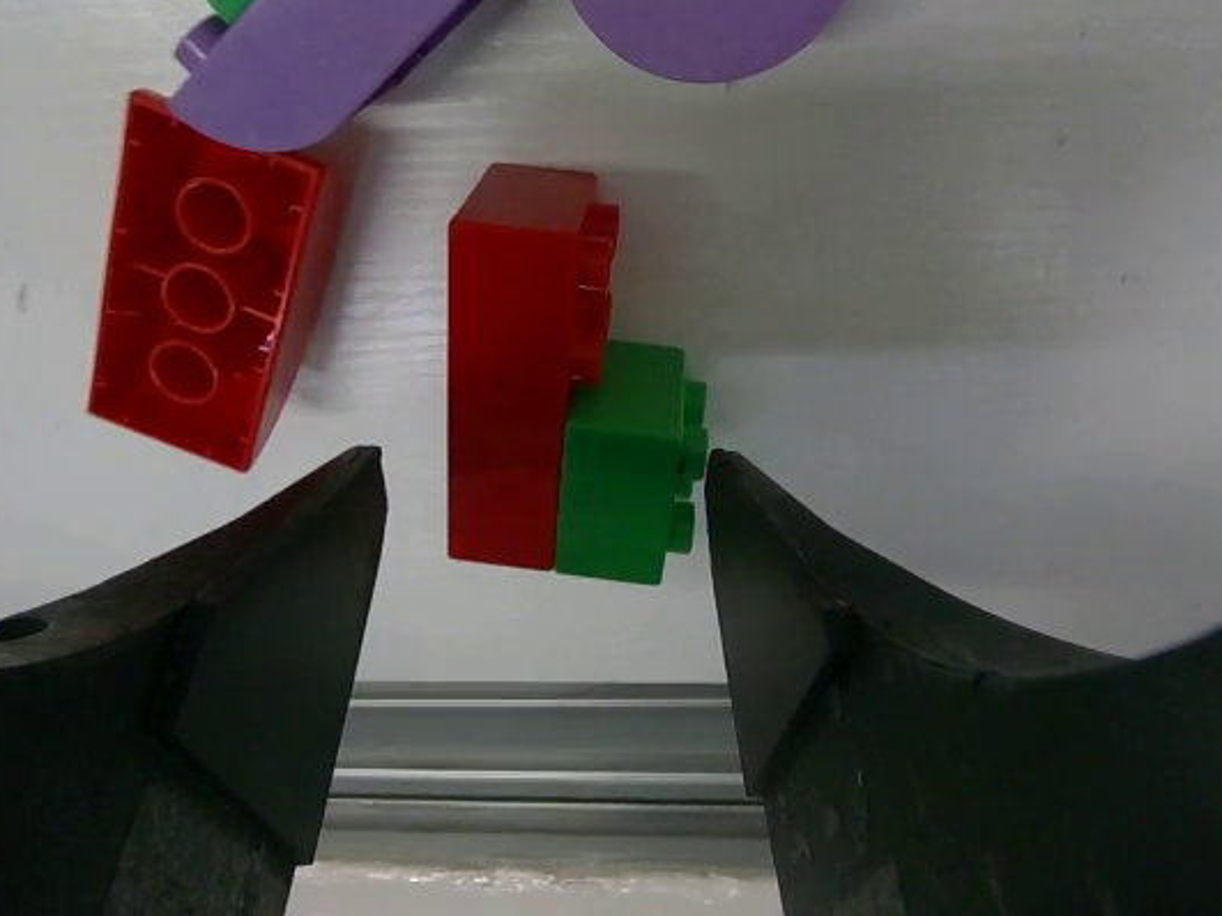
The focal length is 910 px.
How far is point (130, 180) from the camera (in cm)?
14.3
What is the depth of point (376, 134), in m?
0.16
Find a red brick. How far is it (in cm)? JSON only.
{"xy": [523, 353], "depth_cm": 13.9}
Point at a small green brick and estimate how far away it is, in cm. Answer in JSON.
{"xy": [631, 468], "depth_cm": 14.7}
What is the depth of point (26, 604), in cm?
22.5
